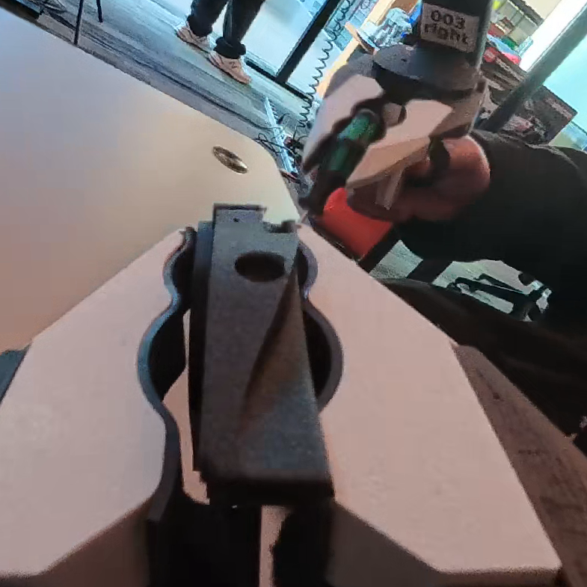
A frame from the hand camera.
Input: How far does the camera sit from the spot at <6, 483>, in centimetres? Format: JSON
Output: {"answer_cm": 7.0}
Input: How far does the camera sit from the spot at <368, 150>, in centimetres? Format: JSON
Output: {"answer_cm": 34.4}
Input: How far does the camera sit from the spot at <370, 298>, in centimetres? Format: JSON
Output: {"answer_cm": 10.7}
